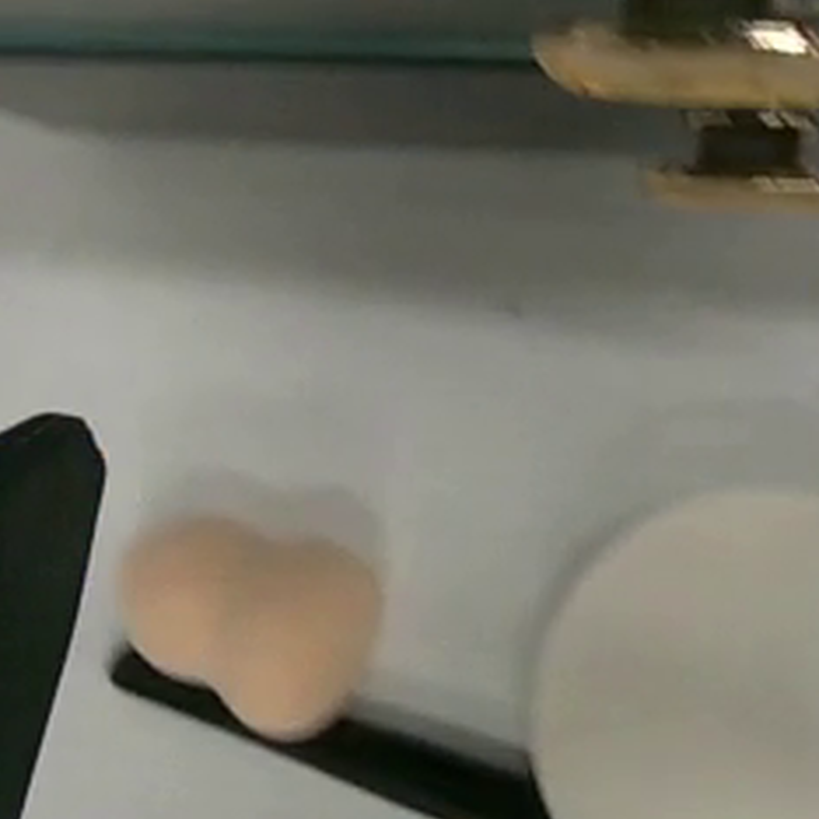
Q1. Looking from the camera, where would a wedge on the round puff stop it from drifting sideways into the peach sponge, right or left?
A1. left

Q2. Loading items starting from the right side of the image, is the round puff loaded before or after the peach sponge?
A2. before

